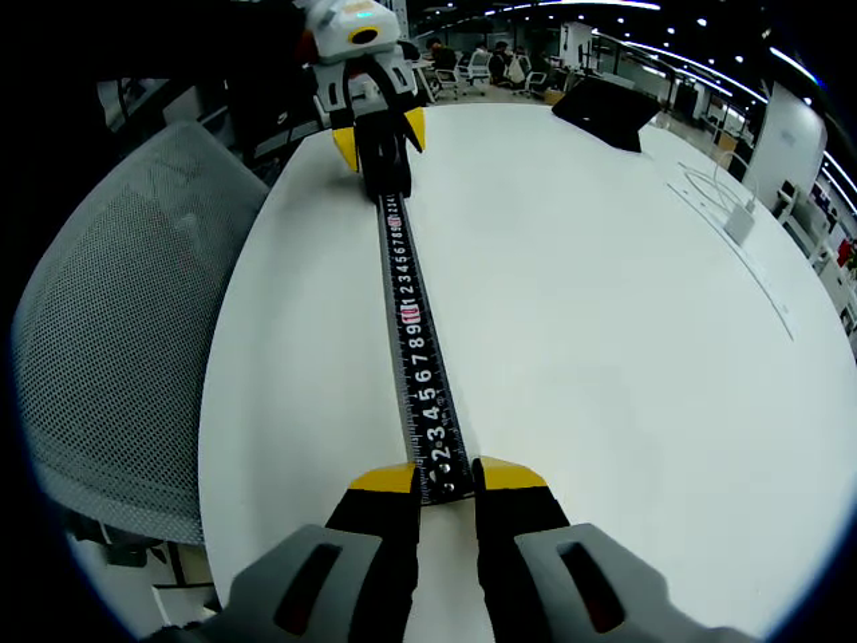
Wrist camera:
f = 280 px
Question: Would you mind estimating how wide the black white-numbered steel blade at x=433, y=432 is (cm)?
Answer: 2.6 centimeters or so.

